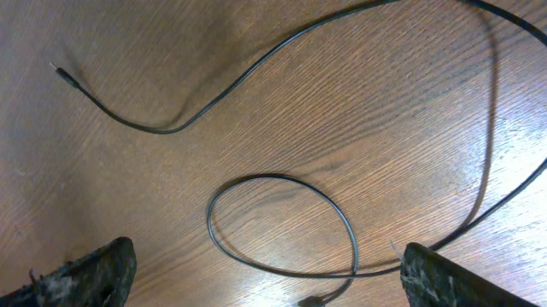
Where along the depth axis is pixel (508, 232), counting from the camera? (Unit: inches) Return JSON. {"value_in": 8.5}
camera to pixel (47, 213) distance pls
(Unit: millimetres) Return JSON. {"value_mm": 374}
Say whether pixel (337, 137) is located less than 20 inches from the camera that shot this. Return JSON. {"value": true}
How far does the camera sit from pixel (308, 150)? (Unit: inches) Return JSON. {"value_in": 9.5}
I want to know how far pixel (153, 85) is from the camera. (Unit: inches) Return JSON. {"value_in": 10.4}
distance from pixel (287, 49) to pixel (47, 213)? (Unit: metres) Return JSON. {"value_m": 0.390}
